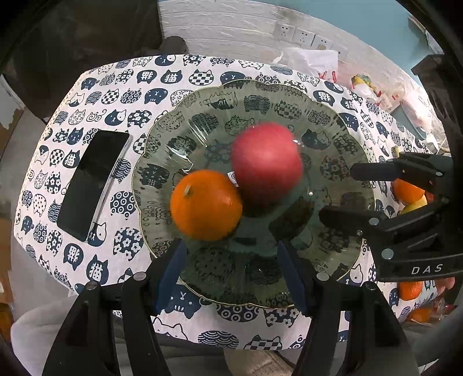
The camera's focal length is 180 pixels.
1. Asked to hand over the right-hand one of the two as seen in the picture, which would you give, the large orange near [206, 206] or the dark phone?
the large orange
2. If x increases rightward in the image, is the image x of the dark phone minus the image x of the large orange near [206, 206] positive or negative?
negative
